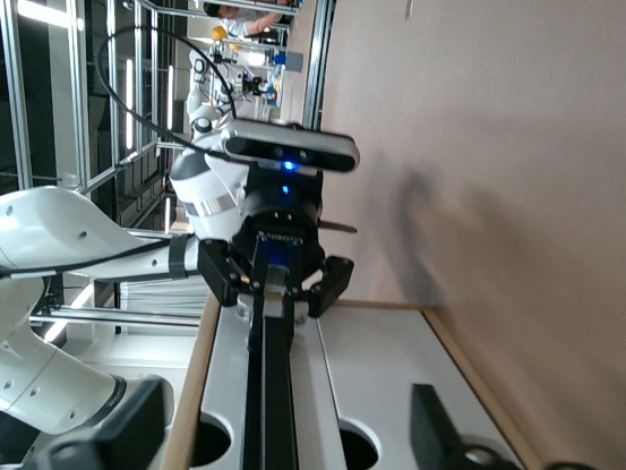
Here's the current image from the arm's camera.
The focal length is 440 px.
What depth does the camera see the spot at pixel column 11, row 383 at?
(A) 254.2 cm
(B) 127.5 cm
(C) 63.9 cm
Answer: (C)
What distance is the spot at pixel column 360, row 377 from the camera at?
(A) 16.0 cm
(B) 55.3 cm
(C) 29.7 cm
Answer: (C)
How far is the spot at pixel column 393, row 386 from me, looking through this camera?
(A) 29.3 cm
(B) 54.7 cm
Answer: (A)
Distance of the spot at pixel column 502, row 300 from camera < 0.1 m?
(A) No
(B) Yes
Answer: (A)
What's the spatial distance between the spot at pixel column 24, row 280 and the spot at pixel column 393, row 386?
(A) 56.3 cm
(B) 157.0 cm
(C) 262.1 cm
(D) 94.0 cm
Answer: (A)
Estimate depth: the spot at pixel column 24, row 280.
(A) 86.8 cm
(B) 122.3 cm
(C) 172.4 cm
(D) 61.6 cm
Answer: (D)
